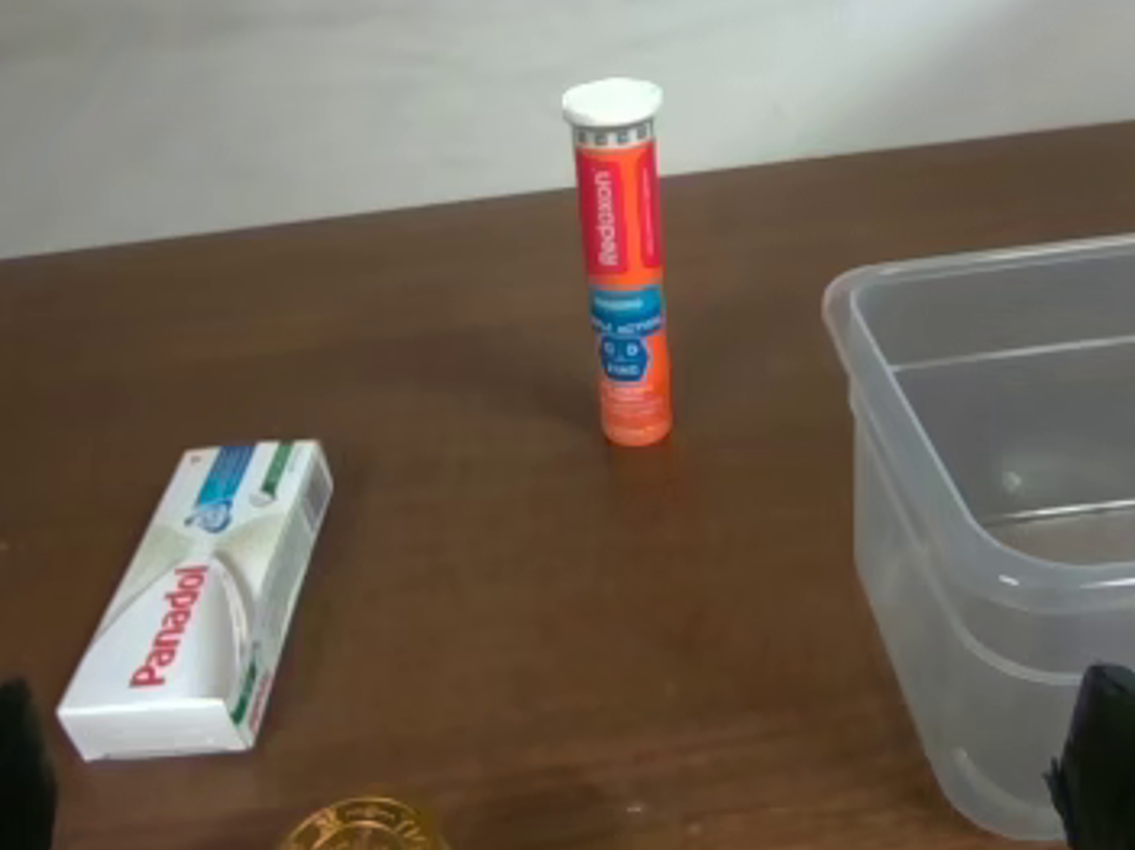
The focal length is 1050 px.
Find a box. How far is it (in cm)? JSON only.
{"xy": [169, 683], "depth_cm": 29.5}
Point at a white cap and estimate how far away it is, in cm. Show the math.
Position in the image: (616, 101)
Edge pixels: (564, 103), (658, 103)
Span in the image = 658 - 564 = 94 px
True span: about 3.0 cm
Distance = focal length * true span / span in the image = 1050 * 3.0 / 94 = 33.5 cm
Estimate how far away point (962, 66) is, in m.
0.601
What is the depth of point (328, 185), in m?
0.615
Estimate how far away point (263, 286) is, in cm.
55.8
